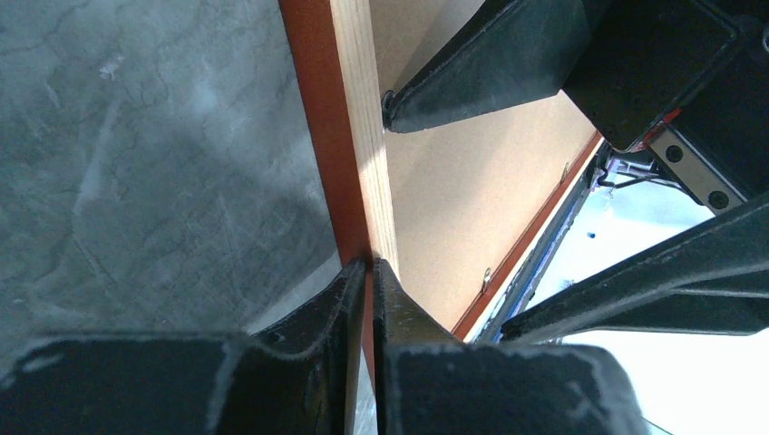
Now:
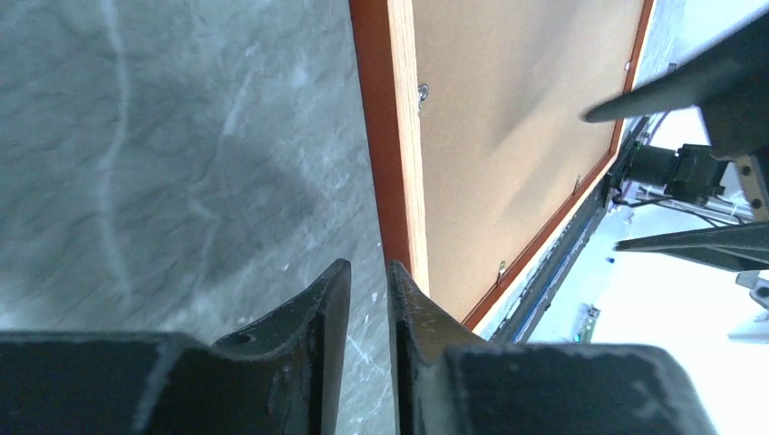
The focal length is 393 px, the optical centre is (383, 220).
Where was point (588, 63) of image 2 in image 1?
hidden
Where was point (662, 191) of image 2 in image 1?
[647, 167]
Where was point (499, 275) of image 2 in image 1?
[484, 284]
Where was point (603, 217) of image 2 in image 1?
[587, 197]
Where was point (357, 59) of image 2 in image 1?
[295, 67]
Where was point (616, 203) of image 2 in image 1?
[601, 184]
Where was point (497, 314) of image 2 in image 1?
[483, 318]
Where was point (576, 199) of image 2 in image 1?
[564, 188]
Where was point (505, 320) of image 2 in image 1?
[490, 320]
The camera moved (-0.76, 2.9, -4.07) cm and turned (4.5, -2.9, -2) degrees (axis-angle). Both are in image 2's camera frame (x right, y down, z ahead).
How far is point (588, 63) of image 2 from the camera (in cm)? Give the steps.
Same point in image 1: hidden, so can't triangulate
Depth: about 34.3 cm
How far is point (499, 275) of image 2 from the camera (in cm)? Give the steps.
Same point in image 1: (484, 284)
Lens distortion: small
With the camera's turn undone = (484, 284) rotated by (-4.5, 2.9, 2) degrees = (504, 321)
Parallax in y = 321 - 275 = 46 px
Pixels from centre = 321 - 220 = 101 px
Depth = (focal length * move down - pixels from centre * move ahead) / parallax = (393 * 2.9 - 101 * (-4.07)) / 46 = (1139.7 - (-411.07)) / 46 = 1550.77 / 46 = 33.7 cm
